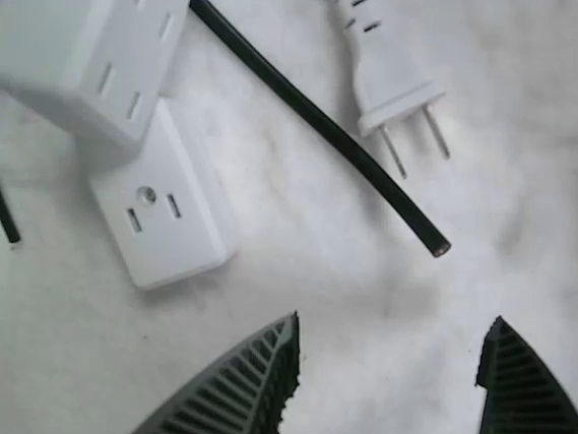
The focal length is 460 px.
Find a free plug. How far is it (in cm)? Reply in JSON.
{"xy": [391, 71], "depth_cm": 12.1}
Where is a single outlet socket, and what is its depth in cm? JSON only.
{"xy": [162, 209], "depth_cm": 12.5}
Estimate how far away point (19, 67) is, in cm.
9.2
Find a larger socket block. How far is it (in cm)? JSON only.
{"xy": [86, 50], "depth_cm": 9.2}
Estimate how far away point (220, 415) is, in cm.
8.9
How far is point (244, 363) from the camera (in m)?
0.10
